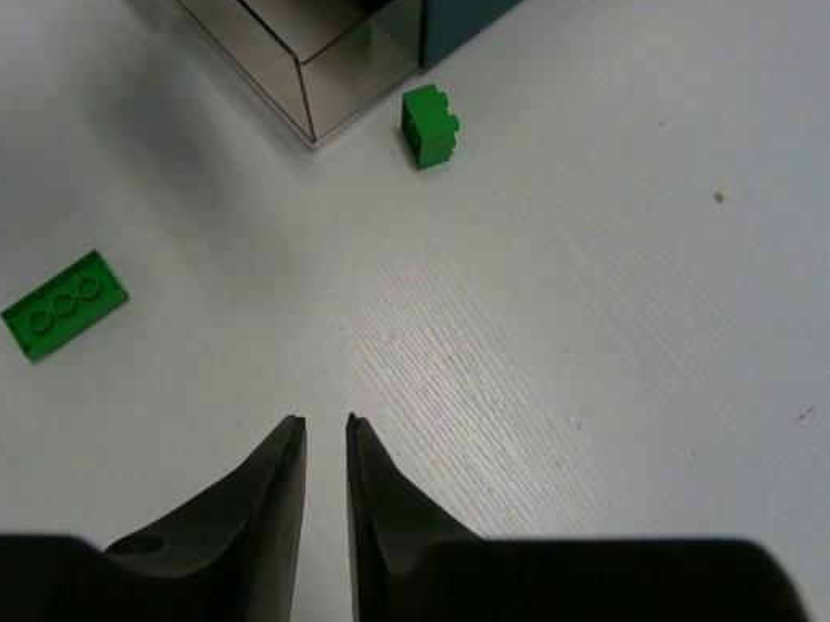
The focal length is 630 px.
How far ahead along the tool axis is the green lego seen at (83, 293) from the TCP? Tell me briefly.

Around 17.0 centimetres to go.

Please report the left/right offset of the green lego seen at (83, 293) from the gripper. Tell me briefly.

Looks like 14.6 centimetres to the left.

